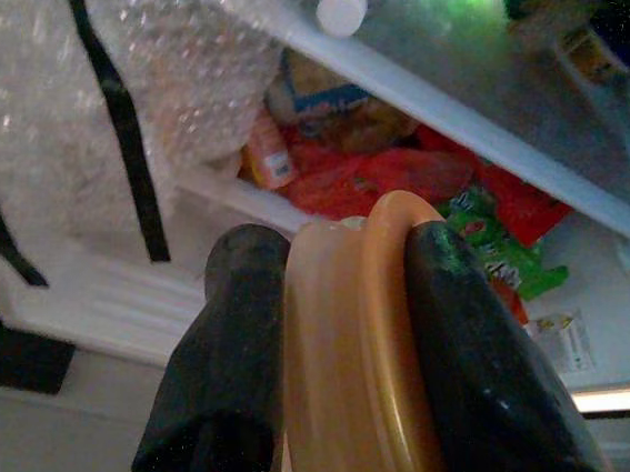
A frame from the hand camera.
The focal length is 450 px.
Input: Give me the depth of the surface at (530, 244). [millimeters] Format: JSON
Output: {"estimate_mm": 455}
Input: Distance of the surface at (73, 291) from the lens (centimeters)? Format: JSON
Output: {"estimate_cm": 60.1}
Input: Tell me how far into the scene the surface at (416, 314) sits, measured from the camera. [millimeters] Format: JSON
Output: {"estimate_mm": 72}
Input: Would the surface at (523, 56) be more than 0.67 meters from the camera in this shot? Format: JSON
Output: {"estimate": false}
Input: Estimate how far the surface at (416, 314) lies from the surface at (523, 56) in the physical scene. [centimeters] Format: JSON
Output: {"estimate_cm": 48.1}
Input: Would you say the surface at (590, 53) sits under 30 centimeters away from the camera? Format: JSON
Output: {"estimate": false}
